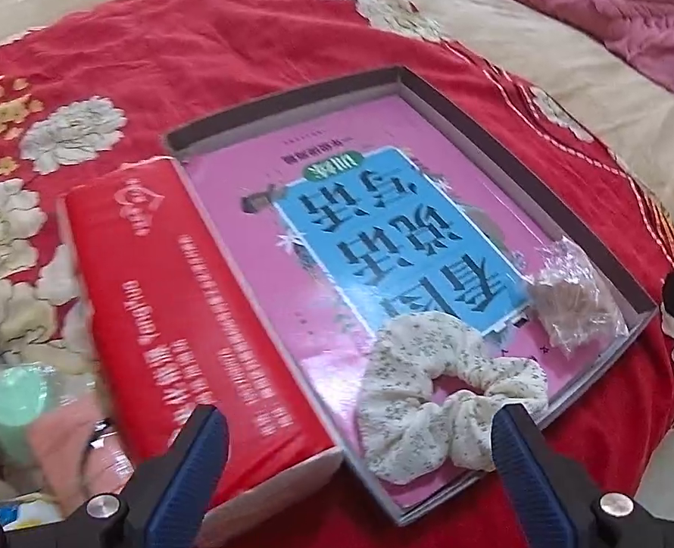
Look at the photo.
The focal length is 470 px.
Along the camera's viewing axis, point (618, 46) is 54.7 centimeters out.
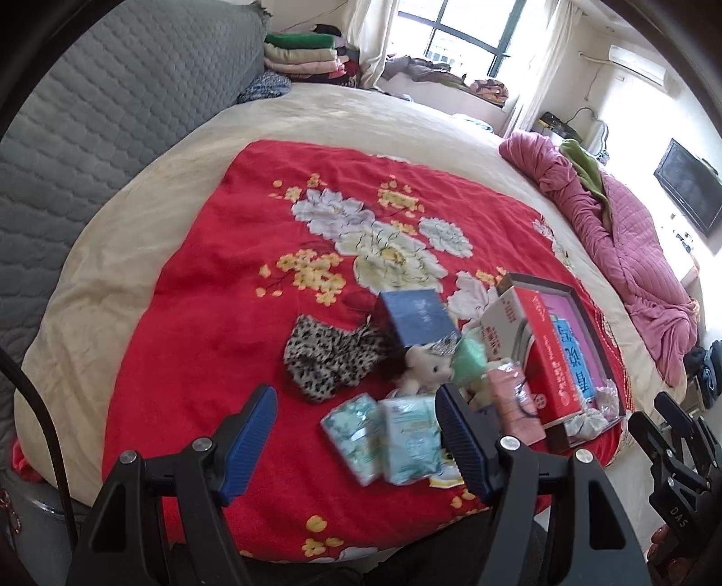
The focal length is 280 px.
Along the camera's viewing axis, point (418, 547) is 23.5 centimeters out.
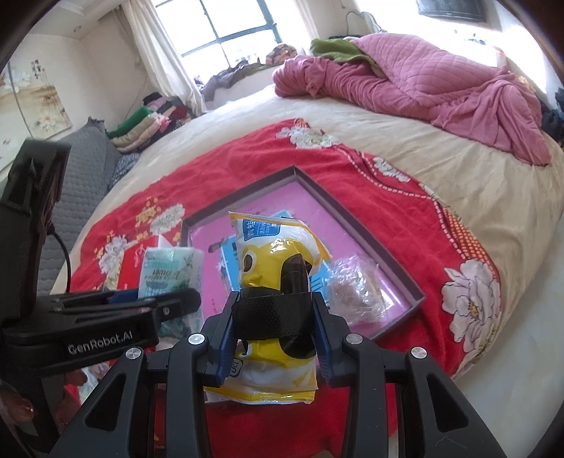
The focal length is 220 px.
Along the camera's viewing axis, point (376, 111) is 55.1 centimeters out.
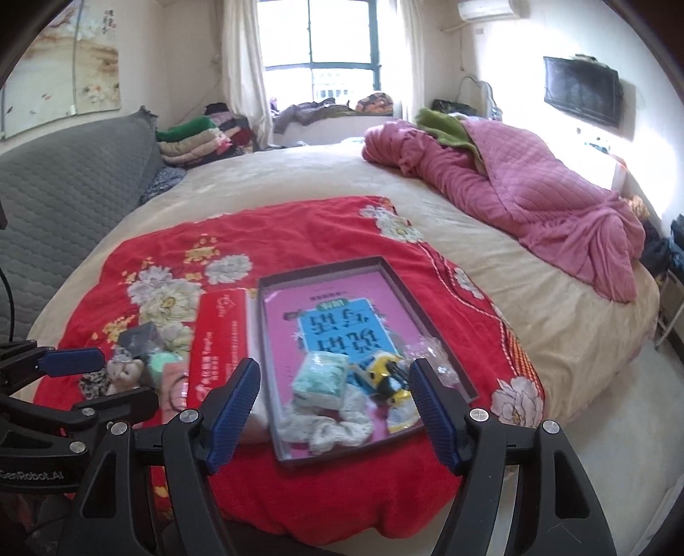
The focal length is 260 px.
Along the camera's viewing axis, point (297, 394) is 25.9 centimeters out.
